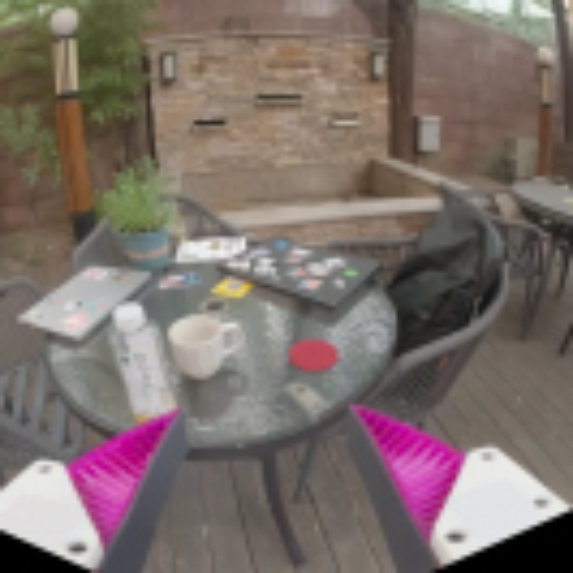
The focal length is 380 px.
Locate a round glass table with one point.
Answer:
(247, 398)

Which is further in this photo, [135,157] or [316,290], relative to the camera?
[135,157]

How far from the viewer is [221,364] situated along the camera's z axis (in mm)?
672

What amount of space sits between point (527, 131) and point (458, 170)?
1.483 metres

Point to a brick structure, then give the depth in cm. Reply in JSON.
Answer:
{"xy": [269, 79], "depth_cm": 300.3}

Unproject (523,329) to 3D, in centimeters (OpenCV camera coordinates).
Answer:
(133.8, 26.0, 180.5)

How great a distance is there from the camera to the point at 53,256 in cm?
265.2

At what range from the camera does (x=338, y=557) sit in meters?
0.915

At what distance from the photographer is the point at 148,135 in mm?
2910

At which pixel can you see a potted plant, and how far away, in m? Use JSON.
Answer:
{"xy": [135, 208], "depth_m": 0.913}

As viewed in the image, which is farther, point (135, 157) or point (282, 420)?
point (135, 157)

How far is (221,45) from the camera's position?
2722 millimetres

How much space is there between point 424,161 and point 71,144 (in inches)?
136.94

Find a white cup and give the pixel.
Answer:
[204,342]

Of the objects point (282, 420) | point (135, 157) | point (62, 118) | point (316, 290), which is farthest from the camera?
point (135, 157)

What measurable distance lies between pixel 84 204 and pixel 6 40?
1.548 m

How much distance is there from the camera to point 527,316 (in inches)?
70.81

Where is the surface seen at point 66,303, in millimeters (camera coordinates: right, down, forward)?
(-523, 48, 792)

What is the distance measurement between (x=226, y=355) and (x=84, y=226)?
2181mm

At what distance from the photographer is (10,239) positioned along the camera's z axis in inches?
98.99

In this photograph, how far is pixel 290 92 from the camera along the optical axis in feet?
10.246
